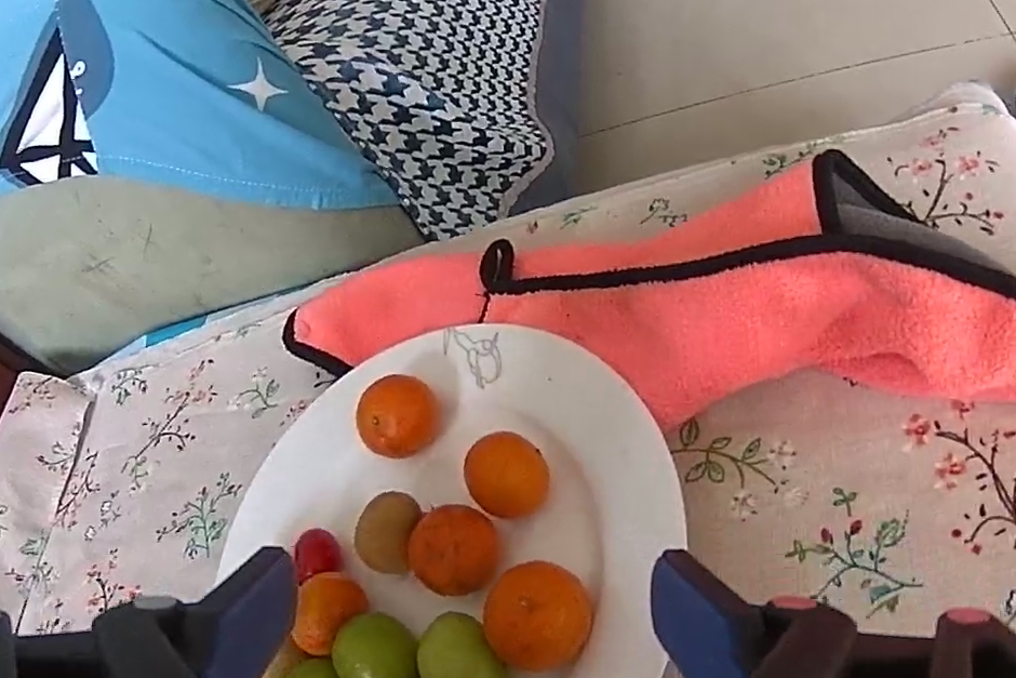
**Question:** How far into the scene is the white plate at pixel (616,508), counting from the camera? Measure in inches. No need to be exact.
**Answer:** Roughly 10 inches.

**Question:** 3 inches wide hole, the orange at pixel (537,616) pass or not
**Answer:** Yes.

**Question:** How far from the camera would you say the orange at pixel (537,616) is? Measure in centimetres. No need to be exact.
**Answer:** Roughly 23 centimetres.

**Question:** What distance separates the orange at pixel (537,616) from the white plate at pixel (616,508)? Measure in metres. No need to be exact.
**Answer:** Roughly 0.05 metres.

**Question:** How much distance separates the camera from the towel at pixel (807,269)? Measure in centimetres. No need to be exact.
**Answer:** Roughly 23 centimetres.

